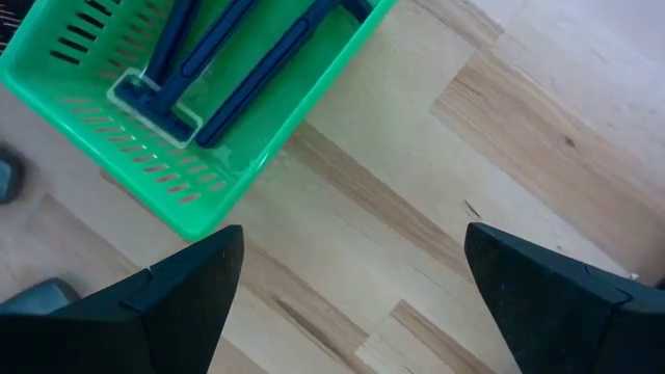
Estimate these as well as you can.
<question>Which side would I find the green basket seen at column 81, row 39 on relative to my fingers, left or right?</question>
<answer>I'd say left.</answer>
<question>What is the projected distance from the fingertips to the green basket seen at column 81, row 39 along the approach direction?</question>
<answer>7.2 centimetres ahead.</answer>
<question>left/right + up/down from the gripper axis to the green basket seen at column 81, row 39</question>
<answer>It's 12.6 centimetres left and 6.5 centimetres up.</answer>
